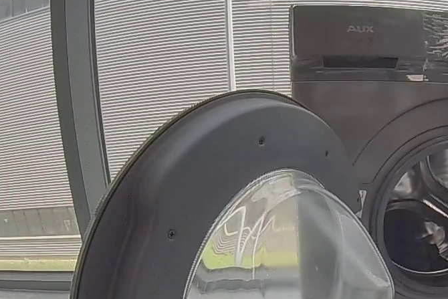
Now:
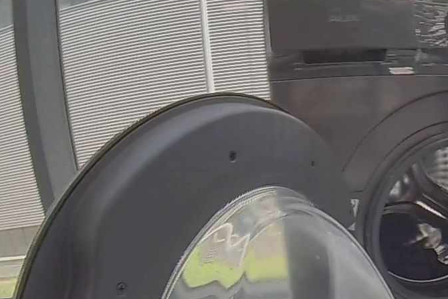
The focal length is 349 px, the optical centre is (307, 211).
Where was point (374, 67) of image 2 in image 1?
[387, 73]
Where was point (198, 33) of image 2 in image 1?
[222, 26]
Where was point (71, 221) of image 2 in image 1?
[133, 185]
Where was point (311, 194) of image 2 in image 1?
[324, 181]
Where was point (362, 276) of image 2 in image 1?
[366, 255]
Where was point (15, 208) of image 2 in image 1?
[32, 189]
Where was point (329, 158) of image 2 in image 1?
[342, 151]
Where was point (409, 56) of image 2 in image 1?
[418, 65]
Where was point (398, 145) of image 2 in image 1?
[404, 143]
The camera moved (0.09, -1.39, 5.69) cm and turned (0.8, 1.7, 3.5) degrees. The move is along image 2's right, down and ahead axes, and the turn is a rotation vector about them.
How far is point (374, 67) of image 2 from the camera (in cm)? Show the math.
Same point in image 1: (387, 73)
Lens distortion: too large to triangulate
Depth ≈ 47.0 cm
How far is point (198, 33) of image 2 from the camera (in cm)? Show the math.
Same point in image 1: (222, 26)
Lens distortion: too large to triangulate
Depth ≈ 101.6 cm
